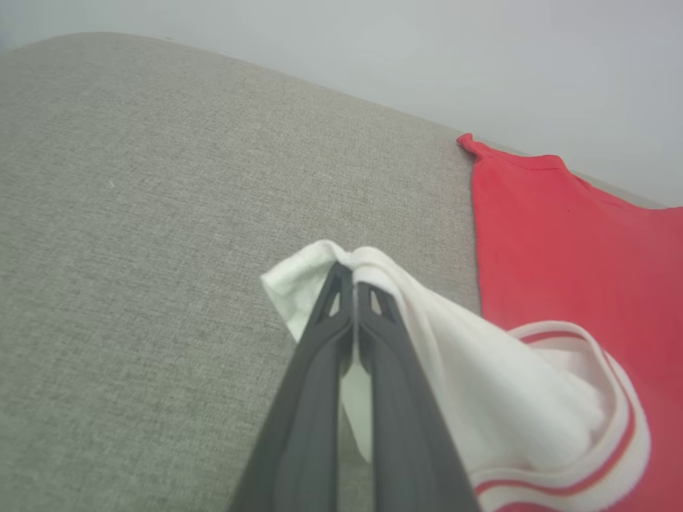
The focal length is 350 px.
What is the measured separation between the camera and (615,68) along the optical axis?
0.46 m

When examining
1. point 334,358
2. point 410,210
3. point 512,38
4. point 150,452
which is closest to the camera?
point 334,358

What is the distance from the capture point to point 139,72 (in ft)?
1.00

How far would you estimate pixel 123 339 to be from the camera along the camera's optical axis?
150 mm

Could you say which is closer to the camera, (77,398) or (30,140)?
(77,398)

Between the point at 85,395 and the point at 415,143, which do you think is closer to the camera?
the point at 85,395

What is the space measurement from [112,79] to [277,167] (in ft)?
0.56

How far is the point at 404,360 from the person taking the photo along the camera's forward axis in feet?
0.23

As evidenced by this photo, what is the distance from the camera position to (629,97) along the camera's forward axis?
0.48 meters

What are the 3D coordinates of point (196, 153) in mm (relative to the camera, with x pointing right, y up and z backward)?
(-96, 69, -238)

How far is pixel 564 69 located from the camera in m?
0.47

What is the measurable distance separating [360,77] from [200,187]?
16.21 inches

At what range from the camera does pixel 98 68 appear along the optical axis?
29.9 cm

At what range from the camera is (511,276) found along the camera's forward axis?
220mm

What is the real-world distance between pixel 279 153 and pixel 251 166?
0.03 m

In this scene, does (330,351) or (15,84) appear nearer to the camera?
(330,351)

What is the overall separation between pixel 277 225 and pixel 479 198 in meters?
0.16

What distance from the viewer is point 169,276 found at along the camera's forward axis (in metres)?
0.17

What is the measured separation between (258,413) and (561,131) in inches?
24.07

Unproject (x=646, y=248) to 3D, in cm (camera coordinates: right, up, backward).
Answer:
(27.0, 0.6, -28.5)

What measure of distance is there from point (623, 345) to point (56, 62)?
484 mm

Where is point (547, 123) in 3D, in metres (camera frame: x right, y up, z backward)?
(0.330, 0.214, -0.526)

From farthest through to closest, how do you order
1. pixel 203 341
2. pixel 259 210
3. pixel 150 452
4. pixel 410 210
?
pixel 410 210 → pixel 259 210 → pixel 203 341 → pixel 150 452
